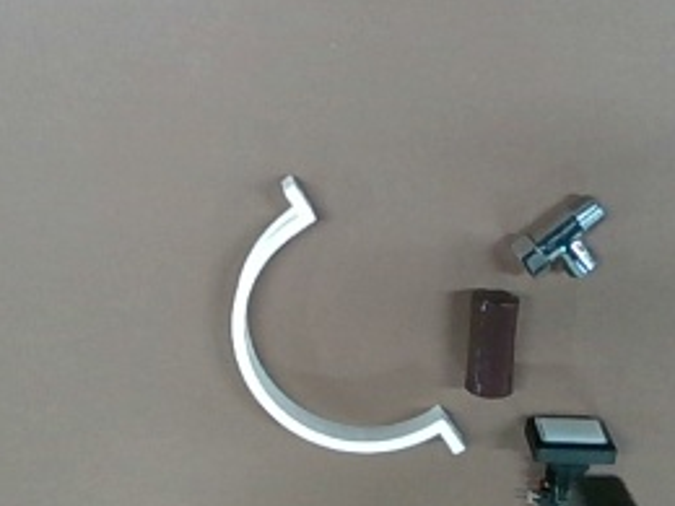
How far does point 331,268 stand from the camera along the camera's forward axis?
24.65 inches

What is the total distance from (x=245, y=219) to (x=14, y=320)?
0.516 ft

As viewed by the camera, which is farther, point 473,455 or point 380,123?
point 473,455

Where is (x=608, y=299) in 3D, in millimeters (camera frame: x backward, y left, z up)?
(-637, -170, -28)

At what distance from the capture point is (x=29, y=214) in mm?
612

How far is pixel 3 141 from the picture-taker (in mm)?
600

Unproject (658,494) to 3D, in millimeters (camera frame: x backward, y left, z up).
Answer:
(-672, -208, -156)

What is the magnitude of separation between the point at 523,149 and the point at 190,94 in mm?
204

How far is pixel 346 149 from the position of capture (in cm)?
60.7

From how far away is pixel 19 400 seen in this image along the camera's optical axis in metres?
0.643

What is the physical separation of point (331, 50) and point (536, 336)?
22.0 cm

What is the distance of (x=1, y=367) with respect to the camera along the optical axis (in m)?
0.637

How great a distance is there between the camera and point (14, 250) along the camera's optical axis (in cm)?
61.8

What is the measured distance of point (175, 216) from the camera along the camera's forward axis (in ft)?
2.018

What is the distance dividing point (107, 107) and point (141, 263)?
0.321 ft

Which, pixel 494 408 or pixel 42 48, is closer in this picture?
pixel 42 48

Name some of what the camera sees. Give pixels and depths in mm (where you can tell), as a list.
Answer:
- little brown block (489,341): 617 mm
- white curved half ring (247,351)
